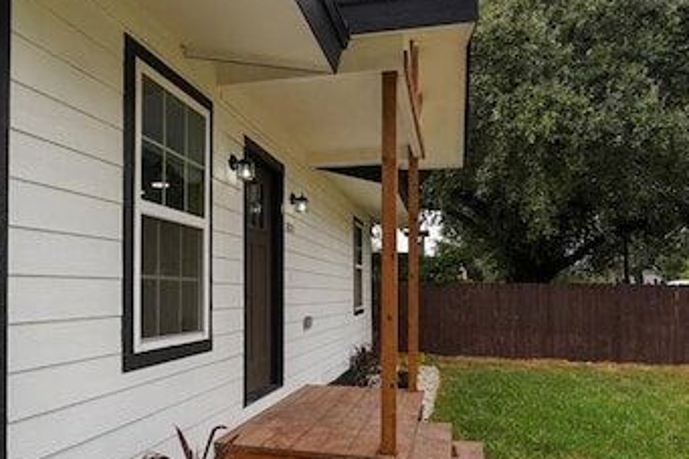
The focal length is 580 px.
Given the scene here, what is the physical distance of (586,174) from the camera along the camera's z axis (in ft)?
36.3

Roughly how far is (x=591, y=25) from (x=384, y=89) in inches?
360

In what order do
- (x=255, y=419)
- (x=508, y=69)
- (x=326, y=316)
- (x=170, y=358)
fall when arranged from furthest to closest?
(x=508, y=69)
(x=326, y=316)
(x=255, y=419)
(x=170, y=358)

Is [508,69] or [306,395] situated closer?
[306,395]

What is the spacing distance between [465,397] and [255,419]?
3721mm

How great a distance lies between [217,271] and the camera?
363cm

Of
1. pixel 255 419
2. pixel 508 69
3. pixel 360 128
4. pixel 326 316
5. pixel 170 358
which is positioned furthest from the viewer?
pixel 508 69

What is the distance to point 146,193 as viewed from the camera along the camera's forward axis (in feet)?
9.29

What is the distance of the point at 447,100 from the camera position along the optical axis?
4736 millimetres

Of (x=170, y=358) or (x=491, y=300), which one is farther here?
(x=491, y=300)

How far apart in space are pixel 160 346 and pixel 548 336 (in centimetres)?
1005

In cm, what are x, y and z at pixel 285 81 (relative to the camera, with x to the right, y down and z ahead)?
(-41, -95, 392)

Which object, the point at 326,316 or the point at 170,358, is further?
the point at 326,316

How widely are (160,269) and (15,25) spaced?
1.36 metres

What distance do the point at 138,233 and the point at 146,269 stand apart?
21 cm

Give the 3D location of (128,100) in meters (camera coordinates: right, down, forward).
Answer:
(-1.01, -0.59, 2.67)

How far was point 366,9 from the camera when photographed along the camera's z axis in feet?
10.9

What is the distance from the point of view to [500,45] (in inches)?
424

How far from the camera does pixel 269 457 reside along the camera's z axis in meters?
3.24

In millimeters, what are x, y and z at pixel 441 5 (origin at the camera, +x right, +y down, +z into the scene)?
(481, -1150, 3246)

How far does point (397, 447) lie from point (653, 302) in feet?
30.7

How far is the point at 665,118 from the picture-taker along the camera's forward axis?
1006 cm

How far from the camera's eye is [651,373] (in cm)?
960
